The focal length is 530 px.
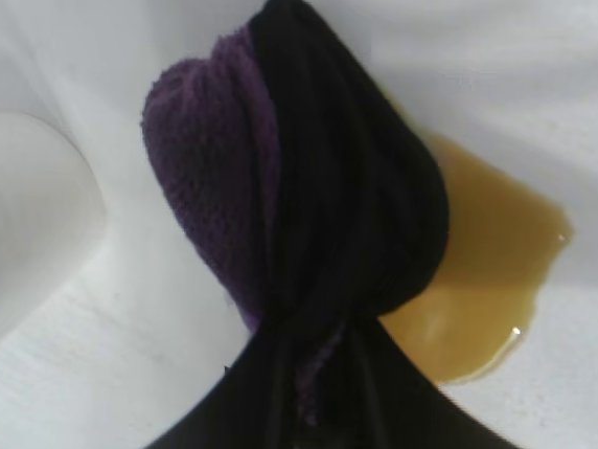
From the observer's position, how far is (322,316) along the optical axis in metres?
0.110

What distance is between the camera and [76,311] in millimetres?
183

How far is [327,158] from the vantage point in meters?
0.111

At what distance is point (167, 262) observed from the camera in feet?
0.531

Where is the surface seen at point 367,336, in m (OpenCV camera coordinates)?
(0.013, 0.021, 0.100)

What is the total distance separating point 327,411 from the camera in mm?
107

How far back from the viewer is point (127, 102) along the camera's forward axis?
0.143 m

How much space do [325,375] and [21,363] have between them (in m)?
0.147

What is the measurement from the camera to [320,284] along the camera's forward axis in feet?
0.365

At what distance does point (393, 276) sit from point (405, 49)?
50mm

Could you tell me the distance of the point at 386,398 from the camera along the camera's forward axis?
80mm

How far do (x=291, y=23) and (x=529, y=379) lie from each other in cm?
10.6

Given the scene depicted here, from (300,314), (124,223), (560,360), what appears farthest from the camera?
(124,223)

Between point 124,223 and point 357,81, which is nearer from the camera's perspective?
point 357,81

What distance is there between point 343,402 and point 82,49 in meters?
0.110

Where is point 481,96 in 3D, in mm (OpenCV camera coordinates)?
(39, -28, 114)

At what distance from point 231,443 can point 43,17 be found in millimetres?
124

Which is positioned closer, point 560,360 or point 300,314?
point 300,314

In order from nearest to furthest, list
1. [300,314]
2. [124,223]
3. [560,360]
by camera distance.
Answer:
[300,314] < [560,360] < [124,223]

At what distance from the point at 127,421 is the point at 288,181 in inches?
5.23

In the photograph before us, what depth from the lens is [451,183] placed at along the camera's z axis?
0.408 ft

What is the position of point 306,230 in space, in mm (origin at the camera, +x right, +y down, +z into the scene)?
(2, 1, 111)

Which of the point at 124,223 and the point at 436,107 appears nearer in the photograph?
the point at 436,107
